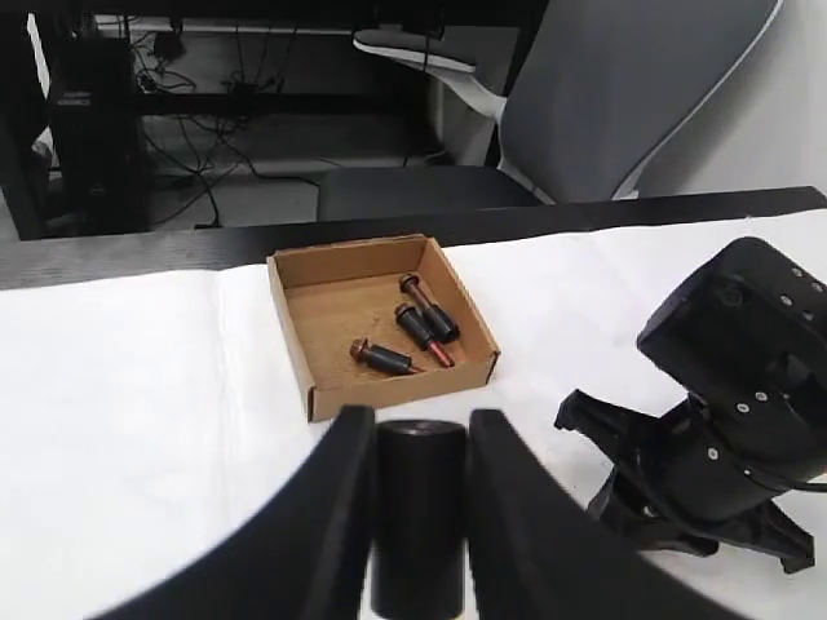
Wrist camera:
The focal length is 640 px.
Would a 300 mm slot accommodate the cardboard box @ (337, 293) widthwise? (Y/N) Y
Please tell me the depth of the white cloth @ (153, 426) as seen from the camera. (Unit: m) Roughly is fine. 0.46 m
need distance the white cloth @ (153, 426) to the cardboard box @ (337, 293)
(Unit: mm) 194 mm
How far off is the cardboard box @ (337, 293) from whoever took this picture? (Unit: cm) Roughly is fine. 58 cm
